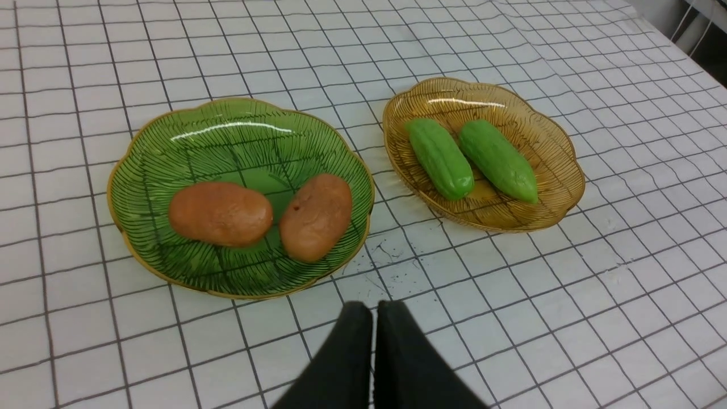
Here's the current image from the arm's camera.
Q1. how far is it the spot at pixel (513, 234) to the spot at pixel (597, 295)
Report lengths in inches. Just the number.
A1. 4.2

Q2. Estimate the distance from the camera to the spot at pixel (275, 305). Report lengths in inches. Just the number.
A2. 18.5

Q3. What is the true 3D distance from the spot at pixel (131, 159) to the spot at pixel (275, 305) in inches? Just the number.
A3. 7.9

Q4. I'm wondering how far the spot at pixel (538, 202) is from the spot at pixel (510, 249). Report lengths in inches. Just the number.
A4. 3.5

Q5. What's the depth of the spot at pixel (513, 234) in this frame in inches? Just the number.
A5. 23.0

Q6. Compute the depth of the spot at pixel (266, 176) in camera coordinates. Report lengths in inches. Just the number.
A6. 22.1

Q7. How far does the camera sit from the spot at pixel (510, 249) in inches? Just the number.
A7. 22.5

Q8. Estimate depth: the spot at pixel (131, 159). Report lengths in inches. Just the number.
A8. 19.7

